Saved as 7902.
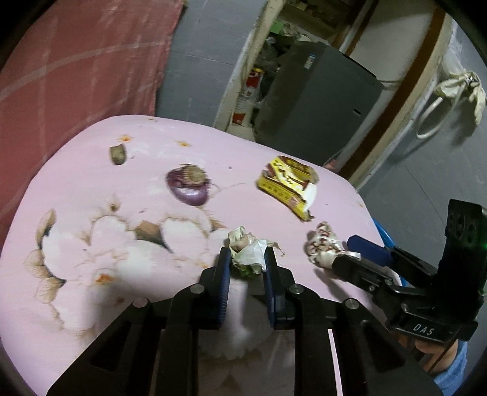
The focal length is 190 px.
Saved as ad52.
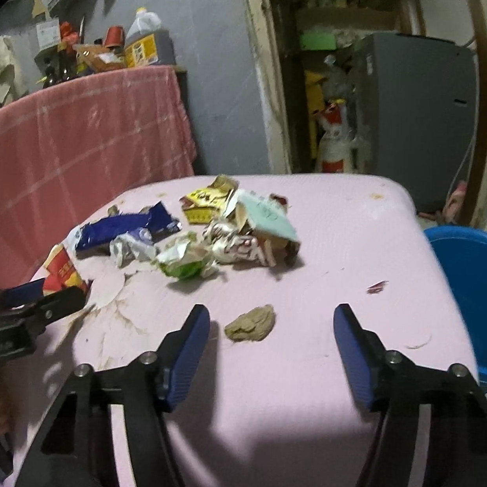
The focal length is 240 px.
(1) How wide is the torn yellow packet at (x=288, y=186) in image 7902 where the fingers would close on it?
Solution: 2.6 inches
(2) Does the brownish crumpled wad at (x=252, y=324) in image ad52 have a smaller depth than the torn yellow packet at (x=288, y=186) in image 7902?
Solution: yes
